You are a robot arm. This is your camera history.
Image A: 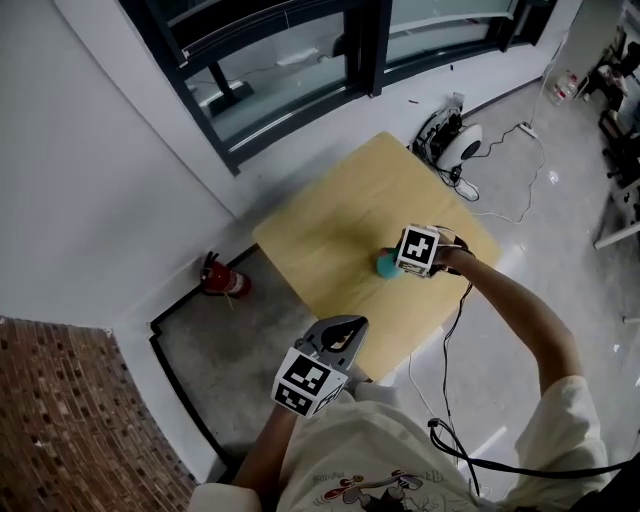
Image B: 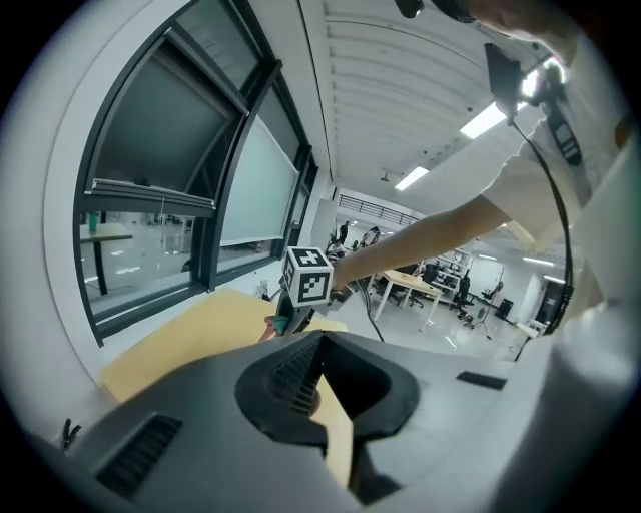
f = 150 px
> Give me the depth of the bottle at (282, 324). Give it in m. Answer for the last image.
0.31
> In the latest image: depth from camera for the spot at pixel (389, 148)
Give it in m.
2.18
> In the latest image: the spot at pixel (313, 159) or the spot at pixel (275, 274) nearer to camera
spot at pixel (275, 274)
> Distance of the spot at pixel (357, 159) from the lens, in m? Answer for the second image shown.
2.91
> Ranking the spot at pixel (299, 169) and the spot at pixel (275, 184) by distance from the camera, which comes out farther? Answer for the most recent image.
spot at pixel (299, 169)
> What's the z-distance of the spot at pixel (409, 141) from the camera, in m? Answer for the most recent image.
1.81
